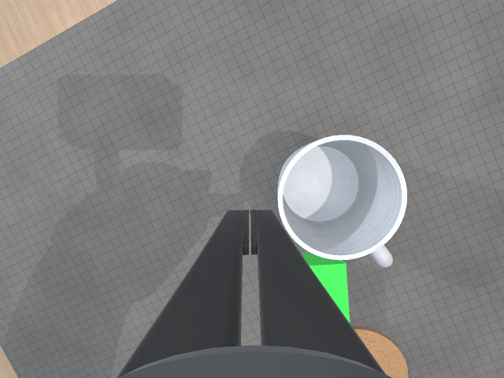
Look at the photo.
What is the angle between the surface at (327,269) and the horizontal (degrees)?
1 deg
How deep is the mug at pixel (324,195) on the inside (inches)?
3.3 inches
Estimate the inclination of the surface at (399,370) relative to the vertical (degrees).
90 deg
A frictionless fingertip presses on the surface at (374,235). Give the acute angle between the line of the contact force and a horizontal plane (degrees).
0 deg
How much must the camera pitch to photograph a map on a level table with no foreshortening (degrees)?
8 deg
